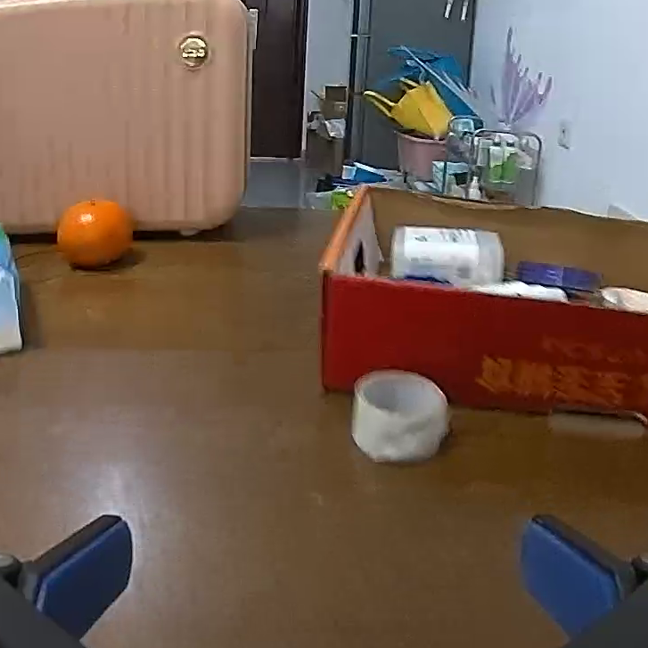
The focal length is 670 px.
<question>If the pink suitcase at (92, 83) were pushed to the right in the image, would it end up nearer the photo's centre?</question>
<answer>yes</answer>
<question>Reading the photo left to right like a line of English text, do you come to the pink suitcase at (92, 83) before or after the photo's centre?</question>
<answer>before</answer>
